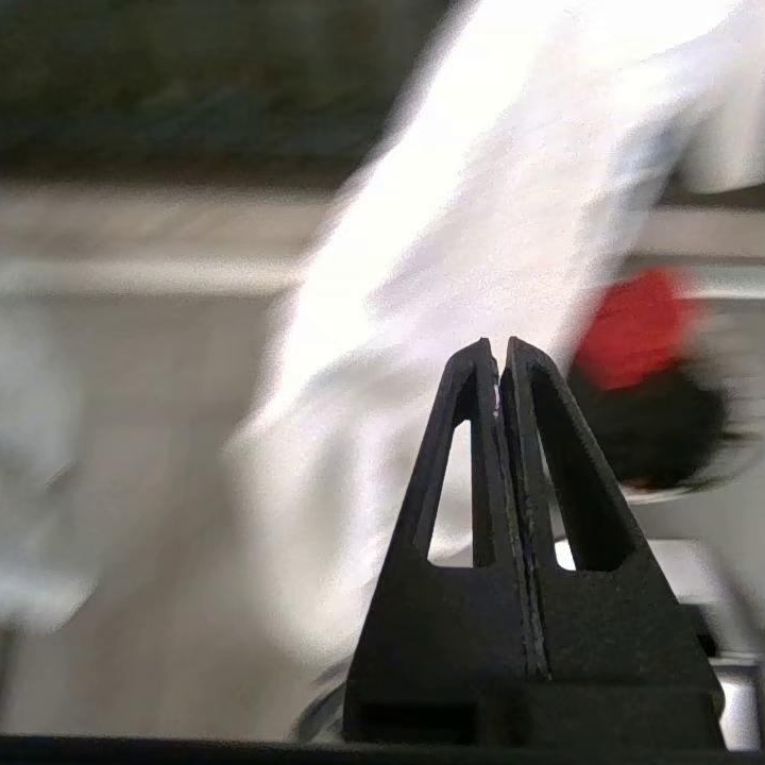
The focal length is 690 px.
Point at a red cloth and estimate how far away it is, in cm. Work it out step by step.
Position in the image: (635, 336)
Edges: (579, 366), (685, 296)
Span in the image = sqrt((685 - 579)^2 + (366 - 296)^2) = 127 px
Real span: about 18.6 cm
Depth = focal length * real span / span in the image = 690 * 18.6 / 127 = 101.1 cm
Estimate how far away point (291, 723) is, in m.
1.093
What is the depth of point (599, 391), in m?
1.039
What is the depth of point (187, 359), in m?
1.338
